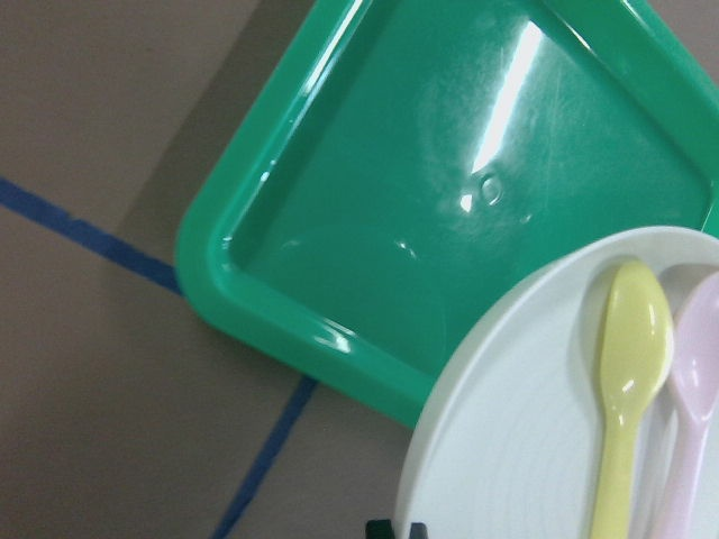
distance the spot at pixel (x=390, y=37) to the spot at pixel (x=533, y=453) (centimeters) = 20
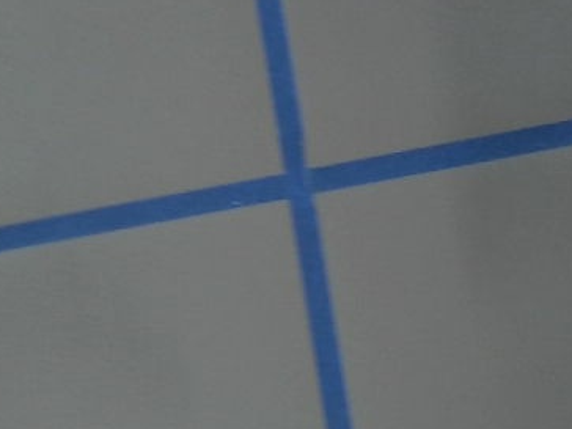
distance the spot at pixel (x=288, y=2) to the spot at pixel (x=428, y=382) (centimeters) = 16
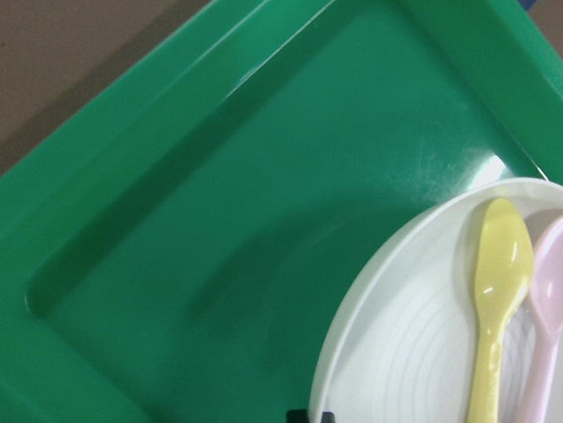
distance the spot at pixel (x=392, y=60) to the spot at pixel (x=549, y=368) (centimeters) = 16
